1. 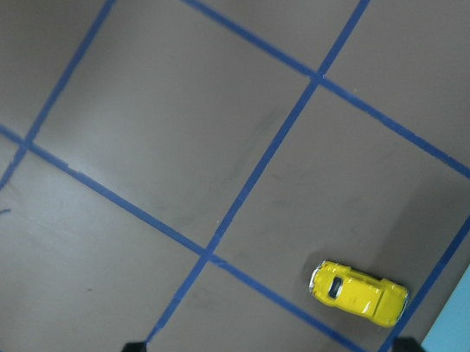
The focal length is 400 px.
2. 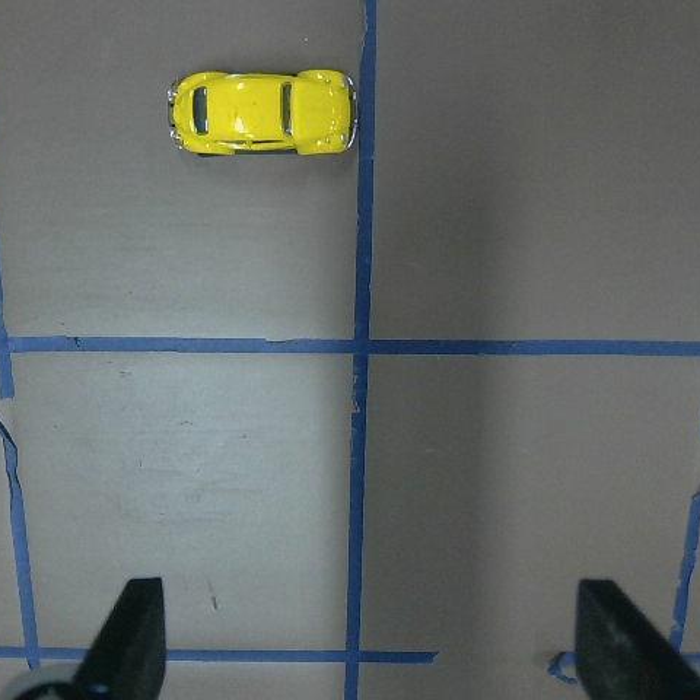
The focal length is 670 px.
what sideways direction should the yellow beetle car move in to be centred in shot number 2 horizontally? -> right
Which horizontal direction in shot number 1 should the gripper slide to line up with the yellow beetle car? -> right
